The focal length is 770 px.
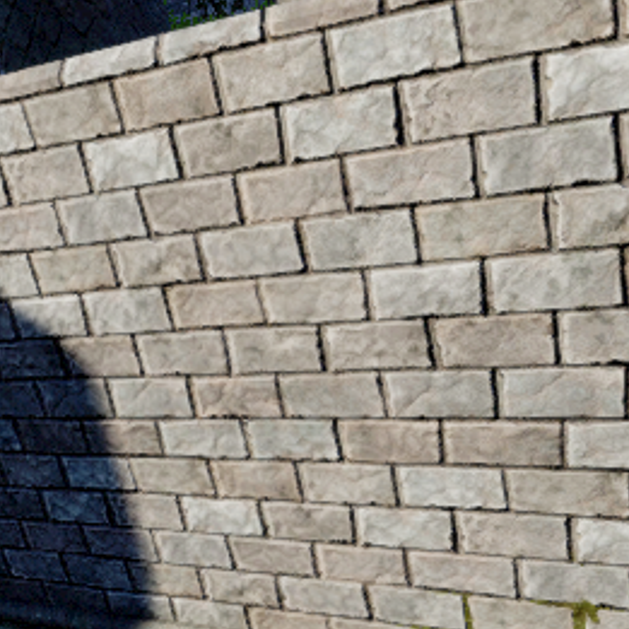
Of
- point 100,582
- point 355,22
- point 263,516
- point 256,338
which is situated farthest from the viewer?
point 100,582

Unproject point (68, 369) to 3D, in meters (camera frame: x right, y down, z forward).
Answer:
(-1.05, 0.24, 3.13)

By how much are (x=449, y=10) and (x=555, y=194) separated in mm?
596

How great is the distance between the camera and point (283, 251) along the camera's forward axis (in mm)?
2644

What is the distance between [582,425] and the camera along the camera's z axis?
2.57m

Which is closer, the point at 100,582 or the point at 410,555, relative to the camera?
the point at 410,555

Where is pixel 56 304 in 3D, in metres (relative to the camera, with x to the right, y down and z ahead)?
(-1.06, -0.03, 3.02)

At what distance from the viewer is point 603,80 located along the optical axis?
2.19 meters

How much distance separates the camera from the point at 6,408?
333 cm

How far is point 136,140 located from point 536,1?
4.32 feet

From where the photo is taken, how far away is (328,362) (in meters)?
2.75

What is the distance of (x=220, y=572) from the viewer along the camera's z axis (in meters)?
3.30

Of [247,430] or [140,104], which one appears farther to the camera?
[247,430]

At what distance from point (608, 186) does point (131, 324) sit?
171cm

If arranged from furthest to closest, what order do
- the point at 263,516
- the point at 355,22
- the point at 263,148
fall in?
the point at 263,516, the point at 263,148, the point at 355,22

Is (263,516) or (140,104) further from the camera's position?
(263,516)

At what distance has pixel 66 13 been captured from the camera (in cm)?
713

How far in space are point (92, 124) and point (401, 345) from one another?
1.32m

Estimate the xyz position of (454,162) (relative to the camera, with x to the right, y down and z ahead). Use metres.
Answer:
(0.40, -0.44, 2.38)

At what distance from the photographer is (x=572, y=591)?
9.22 ft

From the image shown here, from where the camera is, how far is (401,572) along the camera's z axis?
3005mm

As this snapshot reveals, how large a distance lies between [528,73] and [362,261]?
0.74 meters

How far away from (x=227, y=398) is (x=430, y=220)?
3.42 feet
